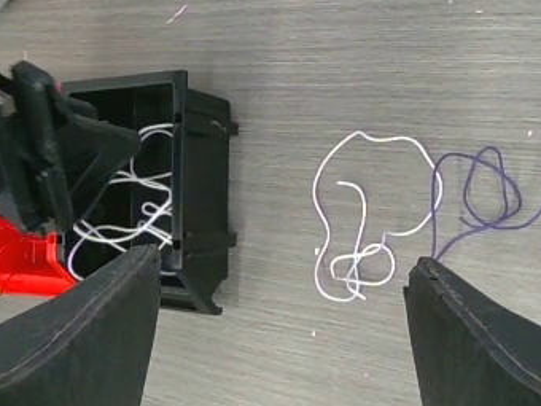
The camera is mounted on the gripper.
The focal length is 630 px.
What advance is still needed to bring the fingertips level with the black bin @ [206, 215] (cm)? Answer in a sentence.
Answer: Ignoring sideways offset, the black bin @ [206, 215] is ahead of the fingertips along the gripper's axis by 20.2 cm.
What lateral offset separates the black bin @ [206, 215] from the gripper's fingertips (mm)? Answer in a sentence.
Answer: For the fingers to line up with the black bin @ [206, 215], the hand should shift 62 mm to the left.
